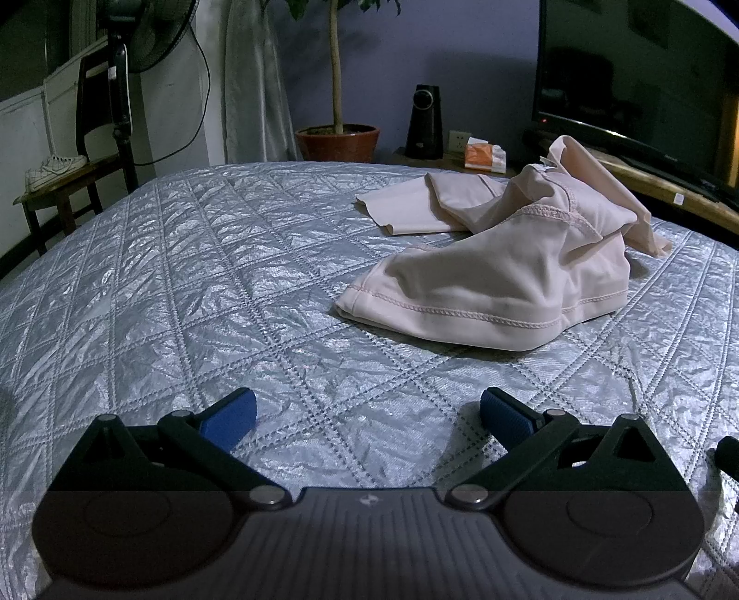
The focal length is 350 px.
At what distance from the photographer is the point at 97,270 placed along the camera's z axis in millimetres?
259

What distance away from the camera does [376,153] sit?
1163 mm

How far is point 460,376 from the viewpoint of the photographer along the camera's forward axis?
0.546ft

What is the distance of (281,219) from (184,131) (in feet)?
2.96

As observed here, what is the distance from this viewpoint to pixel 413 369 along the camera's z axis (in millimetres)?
171

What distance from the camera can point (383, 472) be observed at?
128mm

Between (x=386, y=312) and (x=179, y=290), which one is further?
(x=179, y=290)

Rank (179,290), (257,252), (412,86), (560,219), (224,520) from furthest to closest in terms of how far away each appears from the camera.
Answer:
(412,86) → (257,252) → (179,290) → (560,219) → (224,520)

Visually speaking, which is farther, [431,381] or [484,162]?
[484,162]

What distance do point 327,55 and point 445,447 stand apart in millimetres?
1400

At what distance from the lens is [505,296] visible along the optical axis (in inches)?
6.33

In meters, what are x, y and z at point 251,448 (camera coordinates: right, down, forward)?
(-0.050, 0.058, 0.135)

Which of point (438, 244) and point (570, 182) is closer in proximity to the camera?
point (570, 182)

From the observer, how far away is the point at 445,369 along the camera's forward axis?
171 millimetres

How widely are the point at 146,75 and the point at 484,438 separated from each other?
4.331ft

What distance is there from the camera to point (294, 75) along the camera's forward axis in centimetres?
110.9

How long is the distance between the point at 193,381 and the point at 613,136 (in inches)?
46.93

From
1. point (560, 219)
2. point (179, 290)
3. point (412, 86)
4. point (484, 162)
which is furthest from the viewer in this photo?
point (412, 86)

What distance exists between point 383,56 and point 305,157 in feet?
1.84

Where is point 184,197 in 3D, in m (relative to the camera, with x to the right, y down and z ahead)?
(-0.245, -0.156, 0.396)

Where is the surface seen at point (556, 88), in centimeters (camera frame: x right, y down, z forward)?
(55.3, -65.9, 73.0)

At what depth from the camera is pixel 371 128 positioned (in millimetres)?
939

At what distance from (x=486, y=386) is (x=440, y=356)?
30mm
